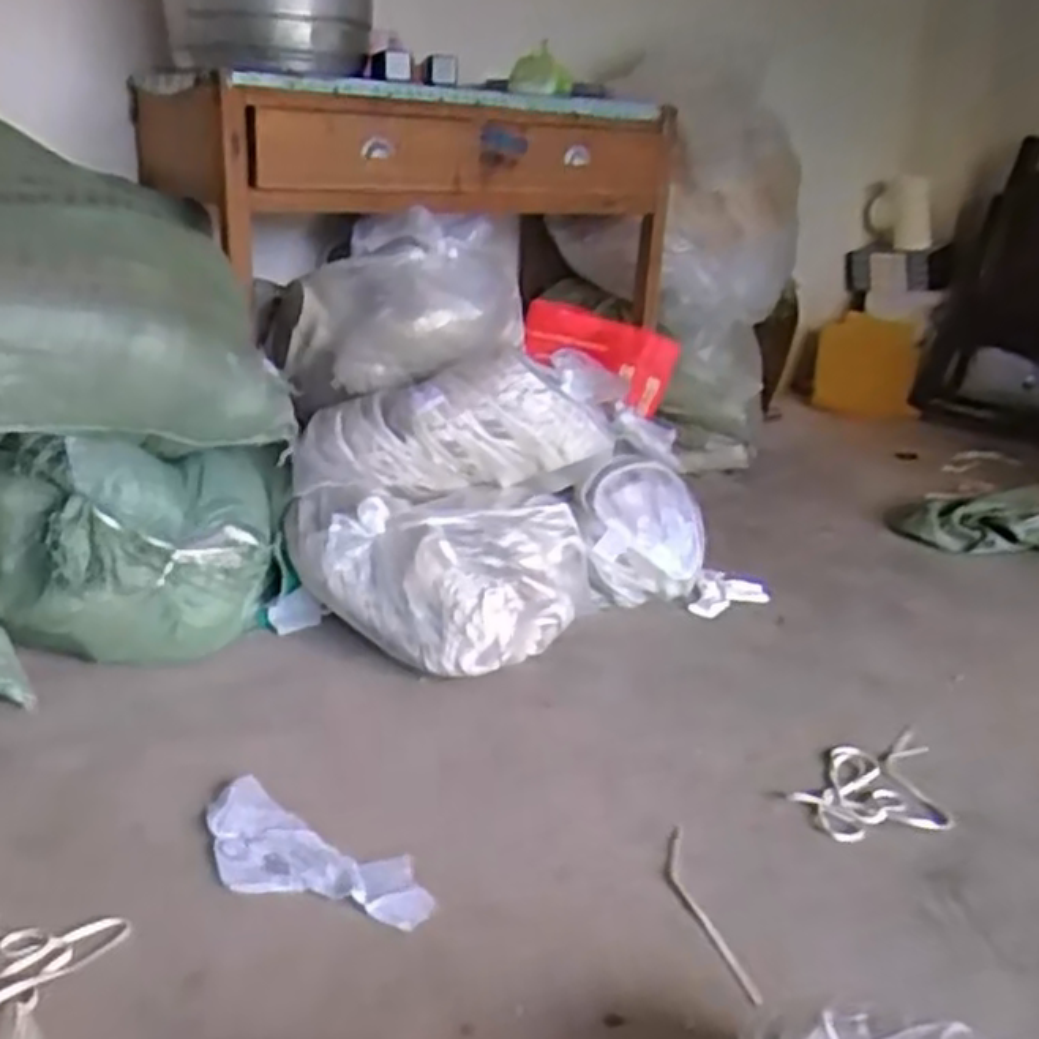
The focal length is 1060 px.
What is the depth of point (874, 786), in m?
1.280
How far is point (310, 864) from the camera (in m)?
1.087
